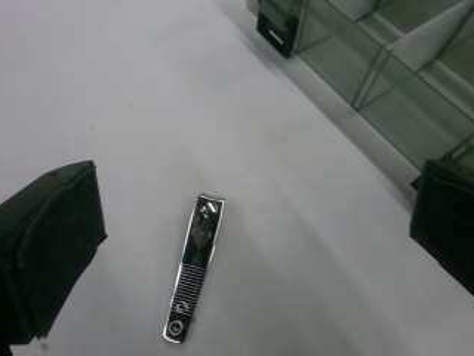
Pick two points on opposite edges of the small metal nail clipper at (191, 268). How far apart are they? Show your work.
True size ≈ 1.1 cm
Edges: (180, 266), (205, 272)
Apparent size = sqrt((205 - 180)^2 + (272 - 266)^2) = 26 px
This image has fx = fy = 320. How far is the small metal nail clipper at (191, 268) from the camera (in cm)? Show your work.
Depth = focal length * true size / apparent size = 320 * 1.1 / 26 = 13.5 cm
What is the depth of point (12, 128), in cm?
16.1
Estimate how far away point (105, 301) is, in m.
0.128
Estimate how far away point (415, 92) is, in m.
0.127
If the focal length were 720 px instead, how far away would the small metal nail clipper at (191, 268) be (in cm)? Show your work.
Depth = focal length * true size / apparent size = 720 * 1.1 / 26 = 30.5 cm
